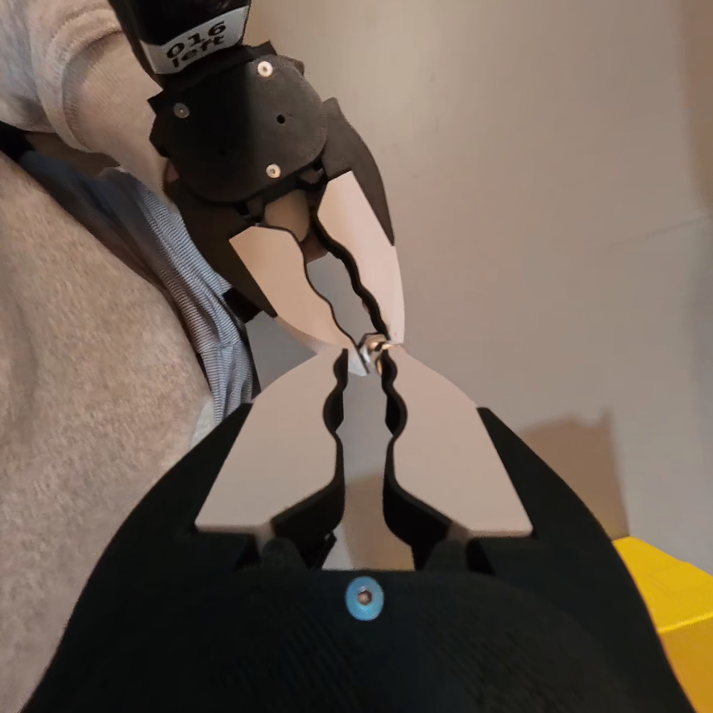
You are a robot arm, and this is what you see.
camera-to-surface at (662, 247) minus camera-to-white label at (198, 43)?
A. 19.0 cm B. 33.5 cm
A
Tell me how far into the scene the surface at (35, 376) sits, measured from the camera.
A. 15.5 cm B. 22.9 cm
B
What is the distance between the camera and the surface at (452, 487)?
A. 3.4 cm B. 7.1 cm C. 14.9 cm
B
Which is further into the scene, the surface at (183, 44) or the surface at (455, 484)?
A. the surface at (455, 484) B. the surface at (183, 44)
B
If I'm looking through this camera, how far away is the surface at (218, 142)?
A. 31.7 cm B. 138.4 cm C. 15.2 cm D. 66.2 cm
C
How far from the white label at (198, 43) is the surface at (455, 484)?
A. 9.5 cm B. 17.6 cm C. 5.2 cm
B
Say how far the surface at (218, 142) is from the surface at (35, 376).
A. 20.4 cm B. 44.5 cm C. 9.3 cm D. 97.1 cm
A
How much distance lies between the surface at (452, 487) and the surface at (284, 37), point to point?
A. 19.1 cm B. 10.0 cm C. 36.5 cm
C
